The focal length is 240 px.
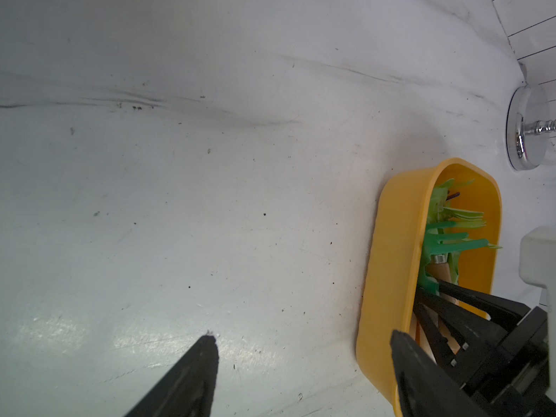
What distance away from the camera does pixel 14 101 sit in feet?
0.430

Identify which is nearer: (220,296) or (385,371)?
(220,296)

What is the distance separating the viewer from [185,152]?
170 millimetres

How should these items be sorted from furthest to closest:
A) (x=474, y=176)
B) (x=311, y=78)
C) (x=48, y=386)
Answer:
(x=474, y=176) > (x=311, y=78) > (x=48, y=386)

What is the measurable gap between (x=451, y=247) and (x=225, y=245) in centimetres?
22.8

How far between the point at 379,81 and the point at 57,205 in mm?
287

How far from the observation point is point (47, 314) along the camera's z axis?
14.5 cm

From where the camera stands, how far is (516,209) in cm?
46.9

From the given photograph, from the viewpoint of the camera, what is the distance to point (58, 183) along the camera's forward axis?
14.2 cm

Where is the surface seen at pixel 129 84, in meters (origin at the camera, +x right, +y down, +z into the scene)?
(-0.090, -0.071, 0.152)

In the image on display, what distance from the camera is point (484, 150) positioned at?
0.378m

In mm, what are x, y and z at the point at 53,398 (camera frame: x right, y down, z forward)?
(-131, 104, 149)

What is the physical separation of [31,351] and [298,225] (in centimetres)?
18.4

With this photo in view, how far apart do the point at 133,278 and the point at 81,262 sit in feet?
0.094

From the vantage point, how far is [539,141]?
42.5 cm

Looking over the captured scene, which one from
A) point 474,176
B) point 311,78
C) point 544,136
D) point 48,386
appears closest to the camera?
point 48,386

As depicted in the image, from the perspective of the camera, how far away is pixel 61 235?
144 millimetres

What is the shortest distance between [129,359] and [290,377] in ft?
0.463

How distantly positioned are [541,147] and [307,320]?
577mm

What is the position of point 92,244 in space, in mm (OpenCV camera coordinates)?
(-111, 20, 151)

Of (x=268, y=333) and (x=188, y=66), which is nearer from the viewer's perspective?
(x=188, y=66)

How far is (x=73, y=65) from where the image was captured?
14.0cm

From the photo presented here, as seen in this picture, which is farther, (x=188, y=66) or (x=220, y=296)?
(x=220, y=296)
